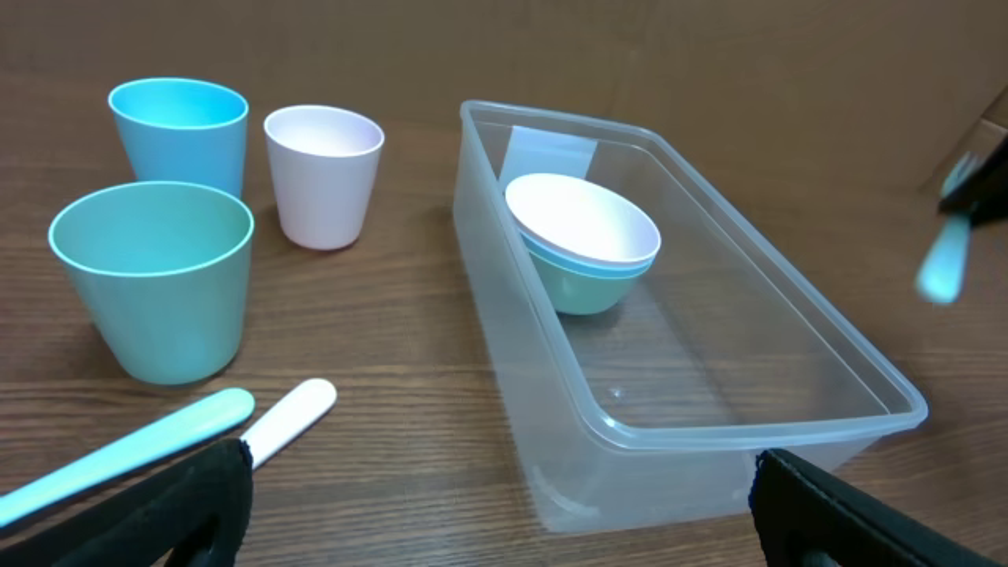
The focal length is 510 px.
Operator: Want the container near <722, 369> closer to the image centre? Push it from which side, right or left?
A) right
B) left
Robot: A)
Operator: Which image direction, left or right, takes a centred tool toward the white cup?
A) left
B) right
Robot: A)
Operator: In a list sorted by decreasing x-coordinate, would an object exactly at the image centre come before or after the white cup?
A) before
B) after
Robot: A)
